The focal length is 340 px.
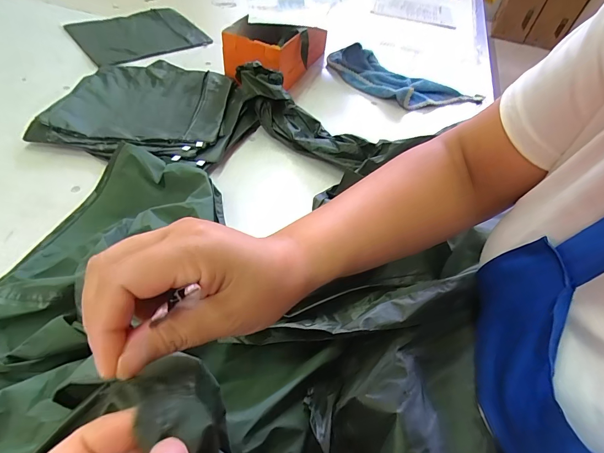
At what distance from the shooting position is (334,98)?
85.2 cm

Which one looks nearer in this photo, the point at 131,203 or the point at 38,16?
the point at 131,203

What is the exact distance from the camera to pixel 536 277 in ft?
0.705

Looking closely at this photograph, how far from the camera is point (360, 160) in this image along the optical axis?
62.5cm

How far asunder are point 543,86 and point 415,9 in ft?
5.069

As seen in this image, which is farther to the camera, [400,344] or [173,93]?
[173,93]

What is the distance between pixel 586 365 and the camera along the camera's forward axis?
18.4 cm

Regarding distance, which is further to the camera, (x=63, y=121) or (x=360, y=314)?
(x=63, y=121)

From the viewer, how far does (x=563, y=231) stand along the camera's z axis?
20.6cm

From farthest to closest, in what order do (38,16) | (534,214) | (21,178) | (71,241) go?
1. (38,16)
2. (21,178)
3. (71,241)
4. (534,214)

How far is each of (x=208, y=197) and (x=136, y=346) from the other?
1.135 feet

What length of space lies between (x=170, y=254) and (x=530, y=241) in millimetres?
225

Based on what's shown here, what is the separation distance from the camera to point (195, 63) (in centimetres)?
94.0

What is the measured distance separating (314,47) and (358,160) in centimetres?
46.0

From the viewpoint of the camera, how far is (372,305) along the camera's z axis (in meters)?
0.416

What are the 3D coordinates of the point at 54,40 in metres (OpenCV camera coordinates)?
(-0.601, -0.451, 0.814)

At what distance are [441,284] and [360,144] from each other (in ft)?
1.037

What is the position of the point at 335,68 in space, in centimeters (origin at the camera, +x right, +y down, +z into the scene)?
(9.6, -44.6, 94.6)

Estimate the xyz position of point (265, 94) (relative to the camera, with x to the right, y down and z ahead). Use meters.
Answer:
(-0.073, -0.264, 0.671)

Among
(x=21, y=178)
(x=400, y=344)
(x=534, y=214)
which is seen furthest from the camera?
(x=21, y=178)

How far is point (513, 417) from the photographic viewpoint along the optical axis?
21.2cm

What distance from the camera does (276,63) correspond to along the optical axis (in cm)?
80.6

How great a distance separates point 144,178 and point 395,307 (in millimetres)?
428
